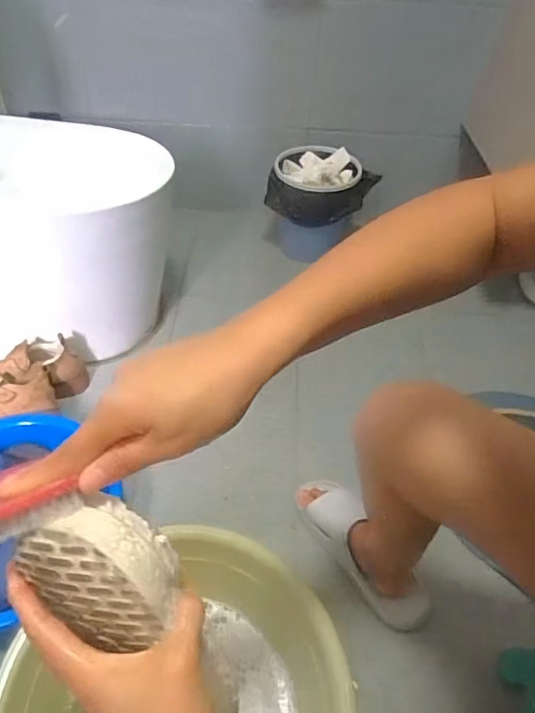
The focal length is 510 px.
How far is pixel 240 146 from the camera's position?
4.356 ft

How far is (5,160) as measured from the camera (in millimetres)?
991

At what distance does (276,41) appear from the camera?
51.34 inches

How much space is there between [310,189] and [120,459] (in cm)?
103.4

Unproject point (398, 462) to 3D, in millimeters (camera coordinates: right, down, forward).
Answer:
(125, 101, 501)

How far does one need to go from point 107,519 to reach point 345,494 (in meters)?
0.647

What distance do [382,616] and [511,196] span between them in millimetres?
671

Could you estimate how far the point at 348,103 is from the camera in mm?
1586

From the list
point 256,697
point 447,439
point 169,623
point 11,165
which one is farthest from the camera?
point 11,165

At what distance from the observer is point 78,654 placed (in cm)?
29.7

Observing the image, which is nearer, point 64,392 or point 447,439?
point 447,439

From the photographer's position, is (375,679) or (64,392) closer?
(375,679)

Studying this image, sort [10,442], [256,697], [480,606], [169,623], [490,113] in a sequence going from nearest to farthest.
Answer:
[169,623] → [256,697] → [480,606] → [10,442] → [490,113]

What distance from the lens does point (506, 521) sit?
49.0cm

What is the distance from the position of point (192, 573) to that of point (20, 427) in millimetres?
394

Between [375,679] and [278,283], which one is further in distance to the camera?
[278,283]

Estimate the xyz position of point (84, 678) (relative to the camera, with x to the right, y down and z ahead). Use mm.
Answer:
(-105, 184, 291)

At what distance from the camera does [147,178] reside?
3.350ft

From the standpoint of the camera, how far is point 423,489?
1.664 ft

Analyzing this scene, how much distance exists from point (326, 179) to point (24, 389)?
817 millimetres

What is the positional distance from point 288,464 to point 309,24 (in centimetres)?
103.4

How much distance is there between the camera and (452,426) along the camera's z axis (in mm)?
470

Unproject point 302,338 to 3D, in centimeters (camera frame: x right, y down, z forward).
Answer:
(1.9, -1.1, 29.7)
